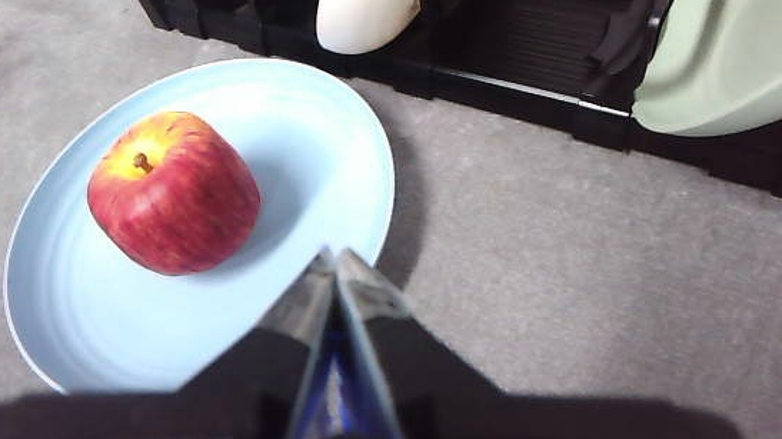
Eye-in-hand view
Which 3D move takes the plate rack at (525, 33) to the blue plate at (312, 162), stated as camera left/right, up/down and forward/back distances? Round it.
left by 12 cm; down by 7 cm; back by 2 cm
Considering only horizontal position, should the red apple at (175, 193) be moved right or left to be centred in the frame?
right
Down or up in the picture: which way must the sage-green plate at (725, 39) go to end up at the red apple at (175, 193)?
down
